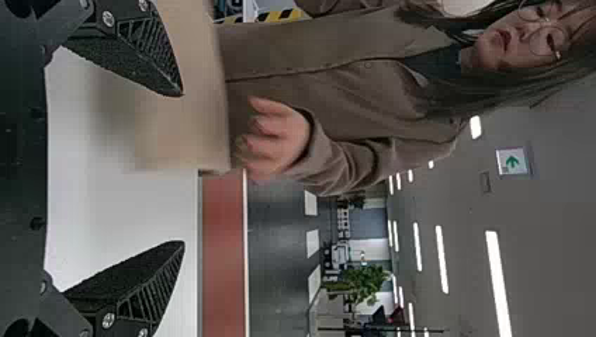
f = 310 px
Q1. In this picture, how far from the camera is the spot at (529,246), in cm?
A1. 288.4

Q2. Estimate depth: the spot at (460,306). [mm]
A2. 5096

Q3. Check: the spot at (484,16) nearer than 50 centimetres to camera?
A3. no

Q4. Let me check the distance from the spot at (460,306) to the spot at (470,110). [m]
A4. 5.606

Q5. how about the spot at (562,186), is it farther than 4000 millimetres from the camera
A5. no

